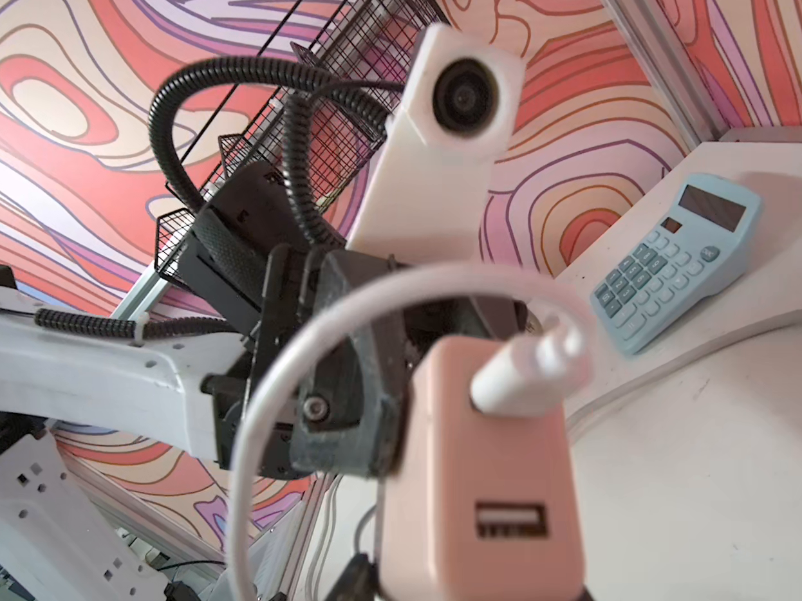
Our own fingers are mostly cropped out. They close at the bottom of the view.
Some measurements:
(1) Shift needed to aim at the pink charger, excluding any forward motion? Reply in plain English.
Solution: The planar move that aligns the end effector with the pink charger is 0.2 centimeters right and 3.1 centimeters up.
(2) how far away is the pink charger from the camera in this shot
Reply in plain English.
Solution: The distance from the camera to the pink charger is 7.0 centimeters.
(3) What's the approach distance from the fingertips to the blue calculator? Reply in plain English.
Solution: Moving straight along its axis, the tool tip reaches the level of the blue calculator after 28.1 centimeters.
